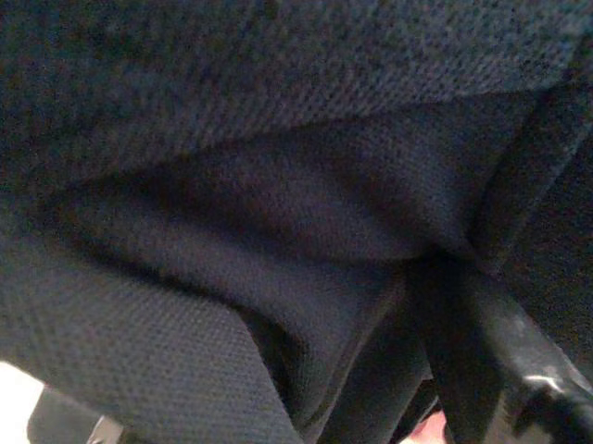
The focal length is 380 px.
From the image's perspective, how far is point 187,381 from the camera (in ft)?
0.173

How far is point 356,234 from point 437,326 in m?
0.024

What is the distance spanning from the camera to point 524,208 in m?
0.066

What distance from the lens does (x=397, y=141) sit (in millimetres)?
55

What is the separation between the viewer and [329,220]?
64 millimetres

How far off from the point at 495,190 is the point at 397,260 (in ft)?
0.078

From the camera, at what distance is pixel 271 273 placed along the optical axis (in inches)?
2.56

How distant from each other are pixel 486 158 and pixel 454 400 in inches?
1.61

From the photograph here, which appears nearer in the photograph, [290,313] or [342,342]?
[290,313]

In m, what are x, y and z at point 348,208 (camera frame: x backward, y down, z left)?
(-0.063, -0.002, -0.008)

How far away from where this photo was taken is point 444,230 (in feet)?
0.232

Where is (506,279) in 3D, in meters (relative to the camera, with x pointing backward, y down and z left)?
(-0.089, 0.013, -0.049)

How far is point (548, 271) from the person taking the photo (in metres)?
0.084

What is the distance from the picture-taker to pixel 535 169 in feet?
0.203

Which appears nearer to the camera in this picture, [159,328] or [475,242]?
[159,328]

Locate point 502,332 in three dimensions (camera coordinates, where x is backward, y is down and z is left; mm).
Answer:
(-61, 18, -33)

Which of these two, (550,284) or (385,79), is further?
(550,284)

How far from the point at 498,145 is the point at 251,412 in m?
0.058

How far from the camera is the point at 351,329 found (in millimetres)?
90

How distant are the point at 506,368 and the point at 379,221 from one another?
0.030m

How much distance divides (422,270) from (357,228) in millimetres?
23
